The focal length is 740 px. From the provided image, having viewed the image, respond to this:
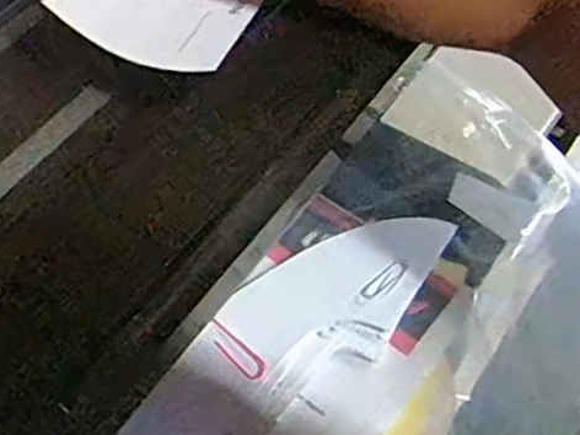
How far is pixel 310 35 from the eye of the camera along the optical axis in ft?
1.032

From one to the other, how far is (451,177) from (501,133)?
0.144 ft

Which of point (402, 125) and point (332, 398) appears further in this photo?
point (402, 125)

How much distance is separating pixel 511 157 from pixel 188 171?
7.81 inches

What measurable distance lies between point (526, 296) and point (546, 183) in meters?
0.070

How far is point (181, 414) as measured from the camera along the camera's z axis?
1.146ft

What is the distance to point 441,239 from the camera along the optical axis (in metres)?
0.404

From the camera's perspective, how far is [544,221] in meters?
0.417

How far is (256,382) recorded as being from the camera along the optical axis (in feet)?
1.185

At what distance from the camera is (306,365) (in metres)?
0.367

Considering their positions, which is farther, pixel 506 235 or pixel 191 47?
pixel 506 235

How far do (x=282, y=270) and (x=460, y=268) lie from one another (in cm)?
9.6

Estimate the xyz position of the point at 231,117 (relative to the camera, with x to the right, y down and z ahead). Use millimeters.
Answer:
(-26, -45, 339)

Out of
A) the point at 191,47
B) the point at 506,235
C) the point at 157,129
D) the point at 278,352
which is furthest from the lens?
the point at 506,235

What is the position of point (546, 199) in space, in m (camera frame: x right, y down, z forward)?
(0.147, -0.010, 0.422)

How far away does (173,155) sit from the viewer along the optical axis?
34.1 centimetres

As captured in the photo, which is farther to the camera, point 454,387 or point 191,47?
point 454,387

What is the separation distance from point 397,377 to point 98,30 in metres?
0.212

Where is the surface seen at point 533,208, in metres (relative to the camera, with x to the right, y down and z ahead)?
(0.139, -0.005, 0.418)

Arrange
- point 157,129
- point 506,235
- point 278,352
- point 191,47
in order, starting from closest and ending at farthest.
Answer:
1. point 191,47
2. point 157,129
3. point 278,352
4. point 506,235

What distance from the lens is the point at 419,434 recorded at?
35.6 cm

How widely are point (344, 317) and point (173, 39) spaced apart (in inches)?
6.55

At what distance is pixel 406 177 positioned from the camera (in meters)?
0.431
